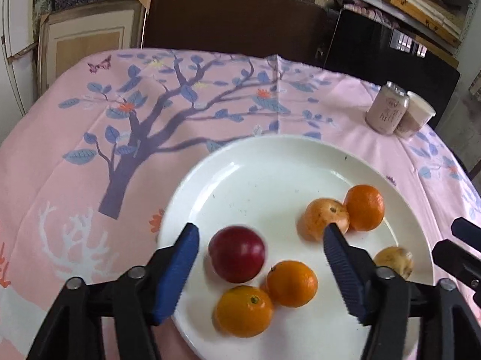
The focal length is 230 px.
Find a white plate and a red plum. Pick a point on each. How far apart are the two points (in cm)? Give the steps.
White plate: pixel (264, 163), depth ≈ 24.2 cm
Red plum: pixel (237, 253), depth ≈ 13.5 cm
Offset across the image ≈ 6.1 cm
Depth offset = 24.2 − 13.5 = 10.7 cm
Total distance = √(offset across the image² + depth offset²) = √(6.1² + 10.7²) = 12.3 cm
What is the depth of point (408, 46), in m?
0.913
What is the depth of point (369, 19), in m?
0.829
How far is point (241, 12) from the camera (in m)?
0.862
